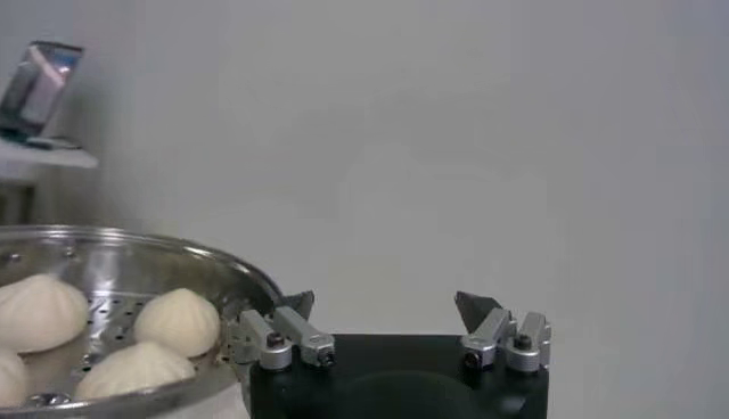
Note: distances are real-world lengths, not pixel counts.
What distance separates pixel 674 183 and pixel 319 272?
18.51 inches

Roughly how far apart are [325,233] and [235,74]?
0.40 metres

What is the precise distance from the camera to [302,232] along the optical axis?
636 mm

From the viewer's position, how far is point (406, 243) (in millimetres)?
524

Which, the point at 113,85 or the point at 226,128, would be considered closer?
the point at 226,128

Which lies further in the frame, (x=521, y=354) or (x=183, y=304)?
(x=183, y=304)

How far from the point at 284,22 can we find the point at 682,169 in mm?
639

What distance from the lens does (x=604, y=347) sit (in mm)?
384

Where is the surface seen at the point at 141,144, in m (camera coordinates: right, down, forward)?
(-0.572, -0.169, 0.933)

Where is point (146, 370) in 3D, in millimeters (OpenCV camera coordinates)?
(-151, 108, 250)

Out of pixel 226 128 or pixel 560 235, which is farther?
pixel 226 128

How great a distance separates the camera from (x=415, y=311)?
509mm

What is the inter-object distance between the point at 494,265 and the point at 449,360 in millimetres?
325

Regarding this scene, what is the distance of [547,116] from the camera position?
1.407 feet

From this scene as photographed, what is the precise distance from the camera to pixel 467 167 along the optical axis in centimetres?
47.9

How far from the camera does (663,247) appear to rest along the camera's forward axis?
1.178 feet

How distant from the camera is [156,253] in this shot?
0.42m

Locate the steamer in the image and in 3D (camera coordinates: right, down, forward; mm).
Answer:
[218, 271], at (-168, 67, 414)
